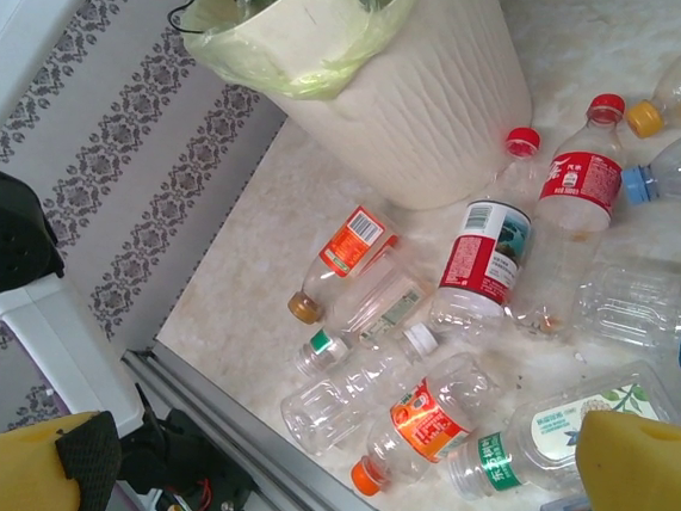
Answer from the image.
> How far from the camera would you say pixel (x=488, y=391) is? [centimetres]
37.6 centimetres or so.
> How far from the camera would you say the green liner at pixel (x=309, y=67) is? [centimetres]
38.1 centimetres or so.
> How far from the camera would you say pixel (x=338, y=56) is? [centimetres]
36.9 centimetres or so.
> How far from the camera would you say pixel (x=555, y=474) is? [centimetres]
31.5 centimetres or so.
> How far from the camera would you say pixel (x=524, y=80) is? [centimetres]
51.0 centimetres or so.
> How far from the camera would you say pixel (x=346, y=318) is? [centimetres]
48.2 centimetres or so.
